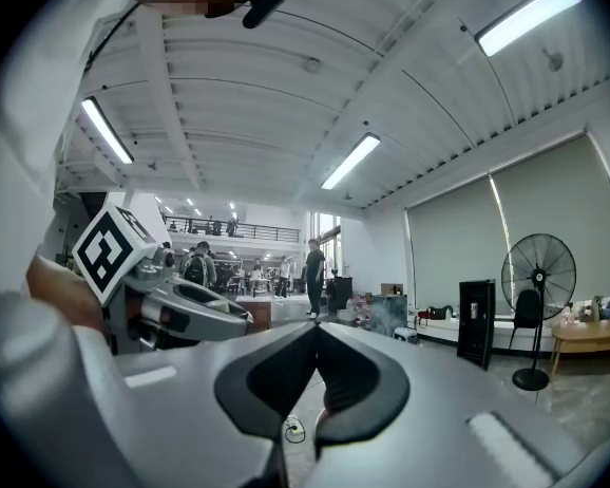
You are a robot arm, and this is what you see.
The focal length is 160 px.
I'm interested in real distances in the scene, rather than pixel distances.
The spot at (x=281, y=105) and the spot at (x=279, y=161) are 3.2 feet apart.
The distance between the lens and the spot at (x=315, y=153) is 6.9 feet.
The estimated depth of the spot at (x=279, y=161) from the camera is 7.6 feet.
